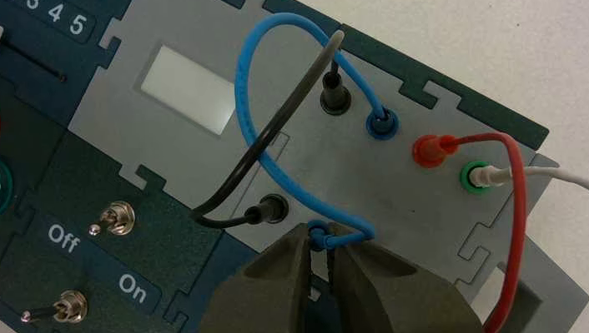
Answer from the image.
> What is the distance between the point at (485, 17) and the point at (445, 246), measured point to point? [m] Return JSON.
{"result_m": 0.165}
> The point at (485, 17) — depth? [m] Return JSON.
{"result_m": 0.230}
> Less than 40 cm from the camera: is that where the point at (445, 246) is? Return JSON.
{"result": true}
